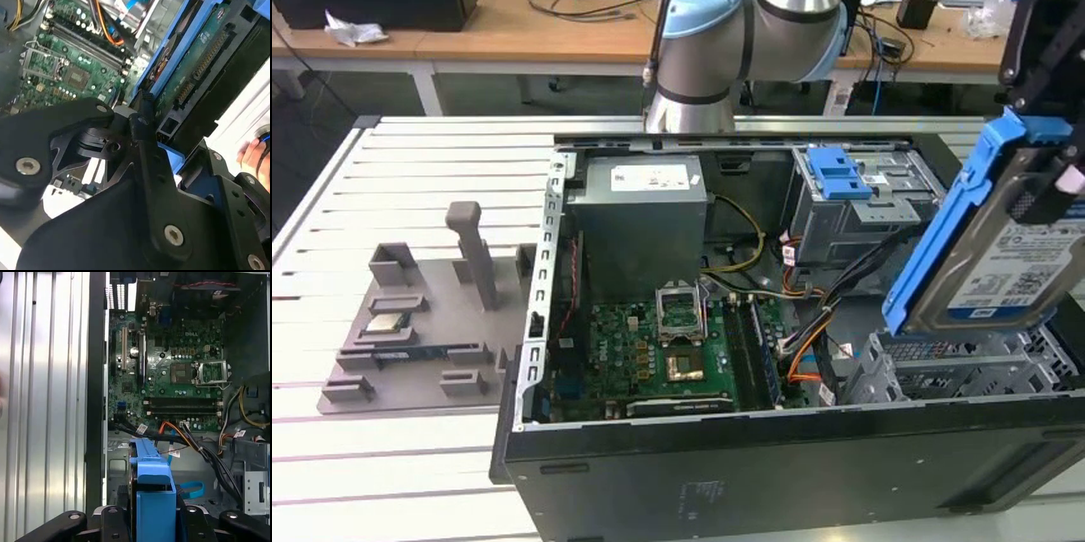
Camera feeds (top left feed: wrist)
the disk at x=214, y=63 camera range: 0.106 m
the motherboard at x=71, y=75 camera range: 0.456 m
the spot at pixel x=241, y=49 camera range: 0.099 m
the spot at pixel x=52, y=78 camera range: 0.460 m
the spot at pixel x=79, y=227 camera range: 0.063 m
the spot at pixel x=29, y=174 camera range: 0.066 m
